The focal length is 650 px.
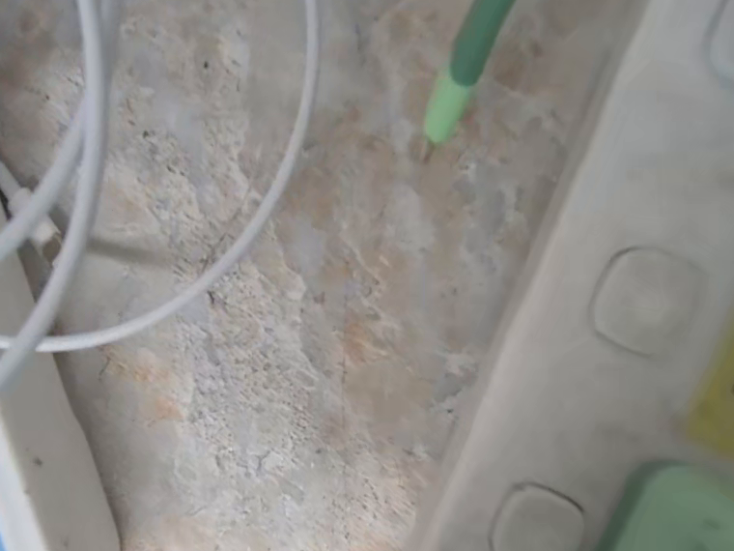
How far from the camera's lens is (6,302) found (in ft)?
0.482

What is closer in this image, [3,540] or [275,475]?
[3,540]

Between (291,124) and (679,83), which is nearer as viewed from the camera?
(679,83)

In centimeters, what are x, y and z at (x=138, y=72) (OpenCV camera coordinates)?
(-5.3, -4.1, 16.1)

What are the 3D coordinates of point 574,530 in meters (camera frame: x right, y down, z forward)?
(0.038, 0.044, 0.114)

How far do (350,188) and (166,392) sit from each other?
0.063m

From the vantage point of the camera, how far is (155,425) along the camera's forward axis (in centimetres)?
15.6

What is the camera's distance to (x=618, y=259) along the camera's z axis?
0.381 feet

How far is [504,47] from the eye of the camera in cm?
15.1

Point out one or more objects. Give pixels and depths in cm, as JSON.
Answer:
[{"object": "white power strip", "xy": [584, 433], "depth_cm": 11.5}]

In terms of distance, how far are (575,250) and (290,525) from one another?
0.088 metres

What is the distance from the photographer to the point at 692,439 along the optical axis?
0.112 meters

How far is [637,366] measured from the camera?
0.115 meters

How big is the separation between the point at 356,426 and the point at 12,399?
0.252 feet

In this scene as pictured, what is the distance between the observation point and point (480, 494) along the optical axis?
11.7cm

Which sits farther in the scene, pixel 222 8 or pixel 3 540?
pixel 222 8

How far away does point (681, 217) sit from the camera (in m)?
0.116
